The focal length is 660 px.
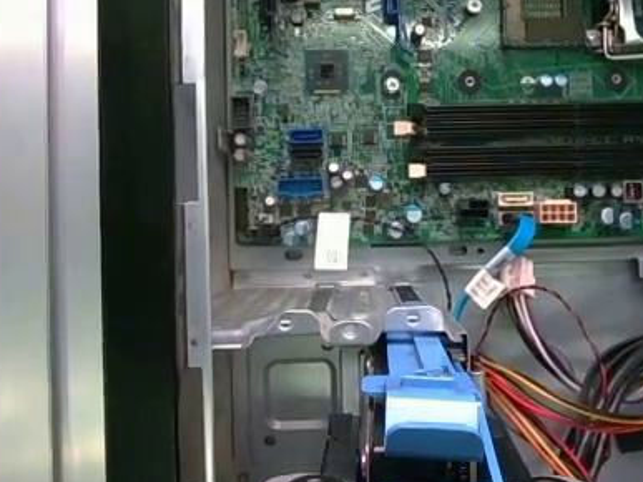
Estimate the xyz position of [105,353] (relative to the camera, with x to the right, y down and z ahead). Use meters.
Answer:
(-0.055, 0.029, 0.176)

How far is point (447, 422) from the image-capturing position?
12.2 centimetres

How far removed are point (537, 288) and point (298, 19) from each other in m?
0.181

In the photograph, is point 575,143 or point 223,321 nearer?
point 223,321

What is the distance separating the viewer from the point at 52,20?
1.145ft

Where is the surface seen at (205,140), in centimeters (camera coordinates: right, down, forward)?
(-3.1, -2.7, 17.9)

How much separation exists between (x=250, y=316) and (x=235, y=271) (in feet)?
0.374

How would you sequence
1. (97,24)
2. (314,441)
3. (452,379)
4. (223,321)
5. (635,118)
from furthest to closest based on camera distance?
(314,441), (635,118), (223,321), (97,24), (452,379)

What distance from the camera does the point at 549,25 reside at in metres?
0.314

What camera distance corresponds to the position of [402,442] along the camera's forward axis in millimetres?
123

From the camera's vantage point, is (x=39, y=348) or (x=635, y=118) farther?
(x=39, y=348)

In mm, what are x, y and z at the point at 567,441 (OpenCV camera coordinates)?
(105, 85, 279)

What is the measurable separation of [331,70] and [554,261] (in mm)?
149

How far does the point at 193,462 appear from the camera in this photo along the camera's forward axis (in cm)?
18.3

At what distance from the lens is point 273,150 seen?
32.6 cm

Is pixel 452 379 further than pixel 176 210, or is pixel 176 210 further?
pixel 176 210

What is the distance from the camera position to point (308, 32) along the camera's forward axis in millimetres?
322

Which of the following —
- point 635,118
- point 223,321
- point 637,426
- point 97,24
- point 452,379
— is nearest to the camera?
point 452,379

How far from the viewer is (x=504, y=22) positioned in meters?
0.315

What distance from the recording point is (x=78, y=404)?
0.358 metres

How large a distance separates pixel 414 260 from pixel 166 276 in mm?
180

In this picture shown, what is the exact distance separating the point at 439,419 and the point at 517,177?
0.721 ft

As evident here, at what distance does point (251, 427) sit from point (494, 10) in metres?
0.245
